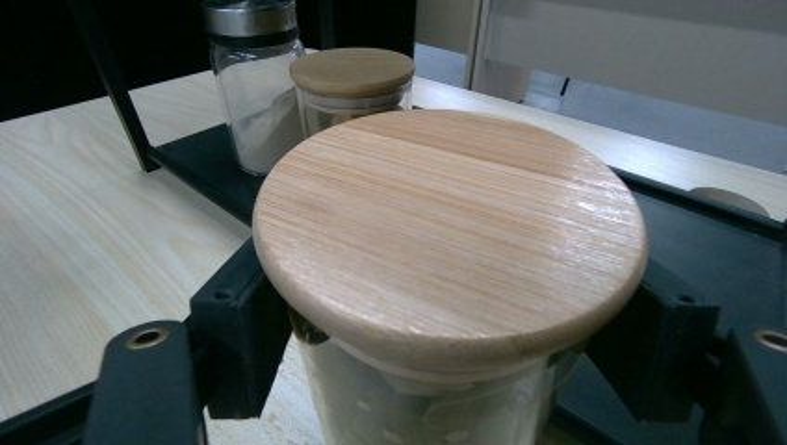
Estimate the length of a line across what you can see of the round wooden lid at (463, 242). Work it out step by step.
Real size ≈ 6.3 cm
Endpoints: (255, 242), (645, 242)
Apparent size = 645 − 255 = 390 px
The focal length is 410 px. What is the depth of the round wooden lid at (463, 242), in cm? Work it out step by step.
Depth = focal length × real size ÷ apparent size = 410 × 6.3 ÷ 390 = 6.6 cm
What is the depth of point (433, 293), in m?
0.057
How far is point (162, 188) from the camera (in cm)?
27.7
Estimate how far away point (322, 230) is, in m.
0.067
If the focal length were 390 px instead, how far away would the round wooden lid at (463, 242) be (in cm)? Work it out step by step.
Depth = focal length × real size ÷ apparent size = 390 × 6.3 ÷ 390 = 6.3 cm
